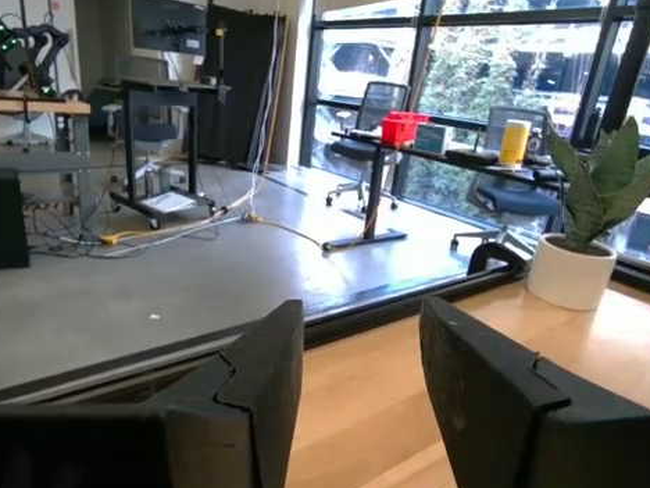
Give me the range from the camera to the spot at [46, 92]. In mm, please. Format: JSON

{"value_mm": 2511}

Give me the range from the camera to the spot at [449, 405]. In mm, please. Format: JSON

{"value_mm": 86}

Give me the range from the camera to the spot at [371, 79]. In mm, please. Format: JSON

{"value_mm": 3898}

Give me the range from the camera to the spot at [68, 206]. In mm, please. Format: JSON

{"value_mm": 2835}

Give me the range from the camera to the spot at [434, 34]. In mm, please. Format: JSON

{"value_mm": 3750}

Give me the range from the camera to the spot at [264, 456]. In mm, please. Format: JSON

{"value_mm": 73}

